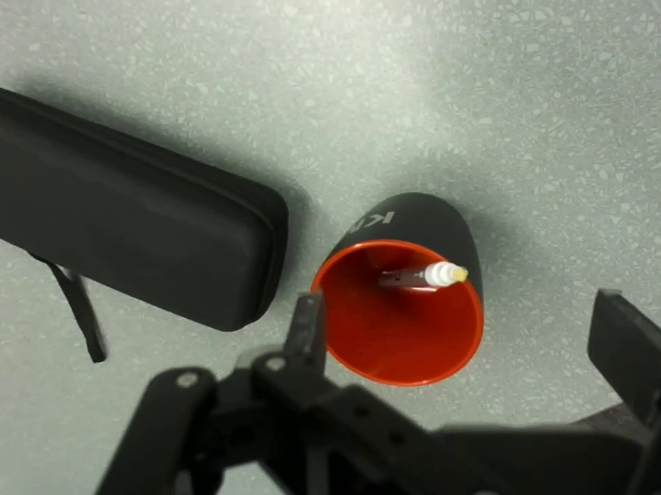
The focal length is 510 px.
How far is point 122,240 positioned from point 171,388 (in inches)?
9.27

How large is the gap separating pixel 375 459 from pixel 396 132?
0.793 ft

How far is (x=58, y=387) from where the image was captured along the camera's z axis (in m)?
0.515

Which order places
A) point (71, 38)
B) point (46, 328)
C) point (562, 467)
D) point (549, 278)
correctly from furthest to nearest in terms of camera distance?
point (46, 328) > point (71, 38) > point (549, 278) > point (562, 467)

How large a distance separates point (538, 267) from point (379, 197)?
109 mm

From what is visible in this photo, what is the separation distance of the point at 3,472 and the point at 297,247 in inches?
20.99

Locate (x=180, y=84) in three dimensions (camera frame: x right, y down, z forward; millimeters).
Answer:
(-94, -102, 324)

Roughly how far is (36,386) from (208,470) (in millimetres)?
498

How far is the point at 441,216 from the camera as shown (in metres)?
0.274

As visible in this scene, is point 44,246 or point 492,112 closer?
point 492,112

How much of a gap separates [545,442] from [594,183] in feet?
0.746

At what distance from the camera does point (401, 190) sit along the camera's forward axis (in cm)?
31.3

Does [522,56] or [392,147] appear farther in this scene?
[392,147]

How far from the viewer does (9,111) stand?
31.7 cm

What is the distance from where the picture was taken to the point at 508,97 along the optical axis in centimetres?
27.0

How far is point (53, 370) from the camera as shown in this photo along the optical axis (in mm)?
503

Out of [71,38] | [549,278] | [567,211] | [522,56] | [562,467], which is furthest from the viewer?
[71,38]

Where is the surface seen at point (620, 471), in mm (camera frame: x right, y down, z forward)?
(49, 38, 82)

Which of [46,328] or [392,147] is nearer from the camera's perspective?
[392,147]

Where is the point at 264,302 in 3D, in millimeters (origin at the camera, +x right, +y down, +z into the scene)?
(-43, 37, 338)

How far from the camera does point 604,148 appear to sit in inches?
10.51

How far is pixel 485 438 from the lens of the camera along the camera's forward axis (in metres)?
0.092

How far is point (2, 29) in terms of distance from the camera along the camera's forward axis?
34.3 centimetres
